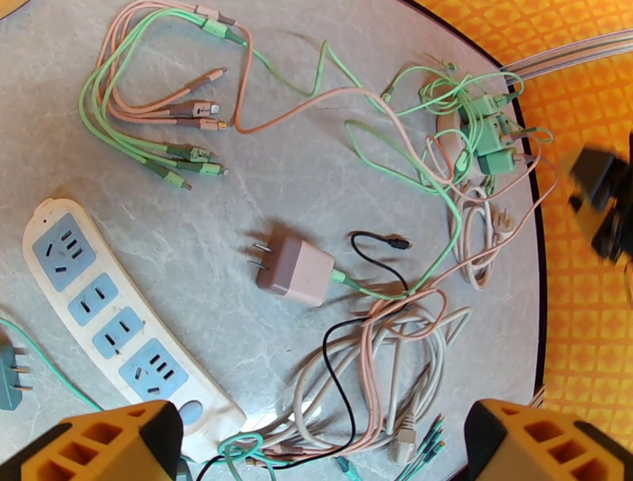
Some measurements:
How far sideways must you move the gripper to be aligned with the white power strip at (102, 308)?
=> 12.5 centimetres to the left
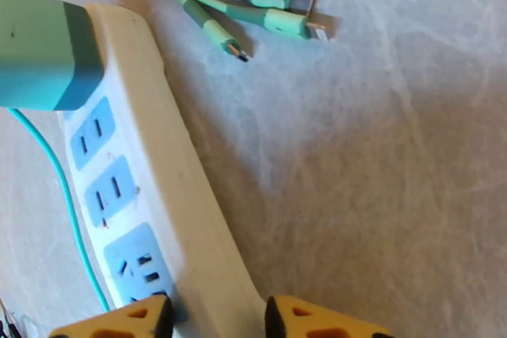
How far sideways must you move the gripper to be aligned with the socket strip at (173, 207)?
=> 1.6 centimetres to the left
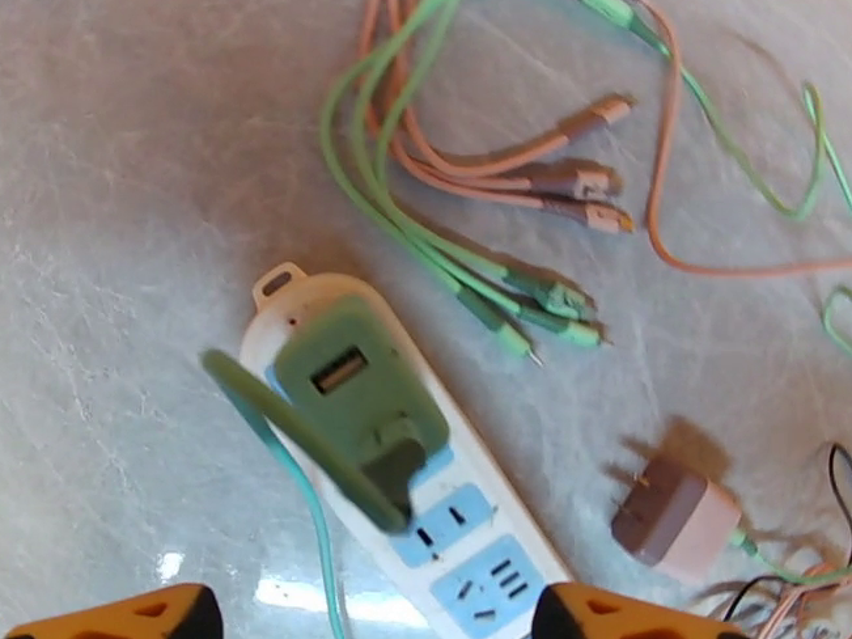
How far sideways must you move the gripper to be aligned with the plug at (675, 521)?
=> 11.5 centimetres to the right
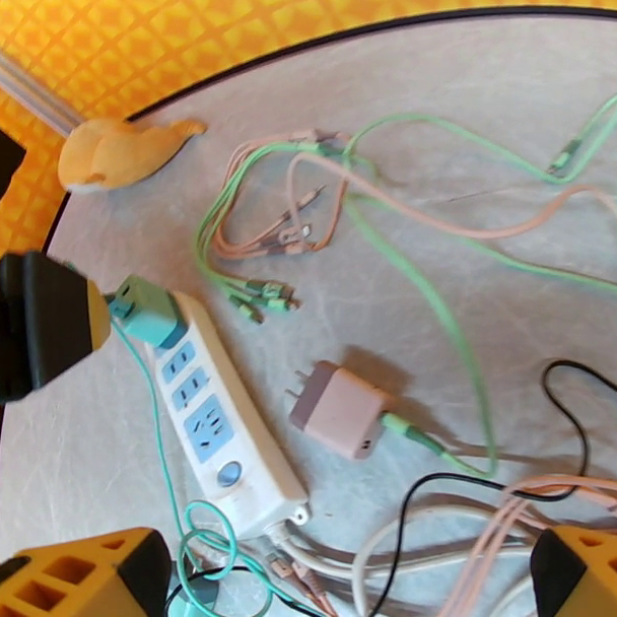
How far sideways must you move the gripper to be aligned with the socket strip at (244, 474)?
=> 6.3 centimetres to the left
